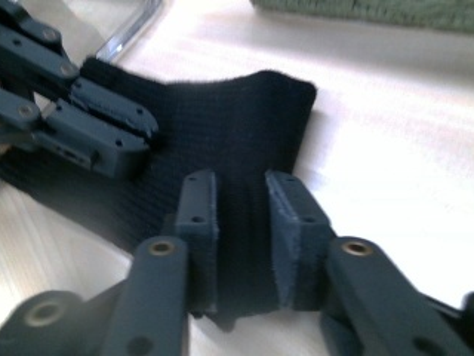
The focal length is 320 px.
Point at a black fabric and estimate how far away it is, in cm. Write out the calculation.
Position in the image: (231, 122)
Endpoints: (127, 249), (243, 77)
Apparent size = sqrt((243 - 127)**2 + (249 - 77)**2) = 207 px
Actual size ~ 8.5 cm
Depth = focal length * actual size / apparent size = 320 * 8.5 / 207 = 13.1 cm
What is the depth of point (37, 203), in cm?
18.1
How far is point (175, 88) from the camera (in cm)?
16.5
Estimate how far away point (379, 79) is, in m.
0.124
